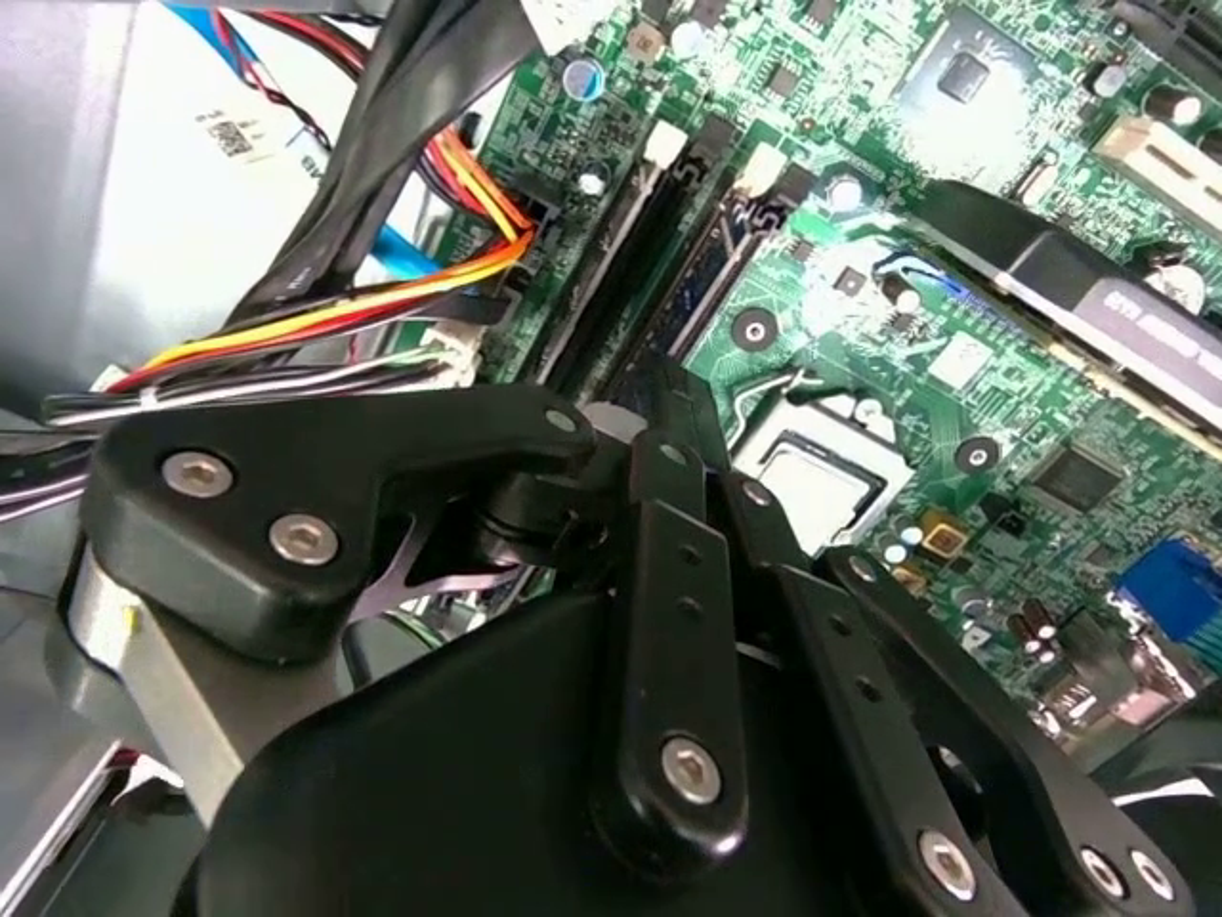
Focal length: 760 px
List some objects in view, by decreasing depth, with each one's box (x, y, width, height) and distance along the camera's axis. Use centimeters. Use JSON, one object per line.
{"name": "green motherboard", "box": [481, 0, 741, 743], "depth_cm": 21.5}
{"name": "yellow red cable bundle", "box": [115, 128, 418, 262], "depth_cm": 14.0}
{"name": "black flat cable", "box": [319, 0, 160, 292], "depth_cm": 14.0}
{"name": "black flat cable", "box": [252, 0, 286, 292], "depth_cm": 10.7}

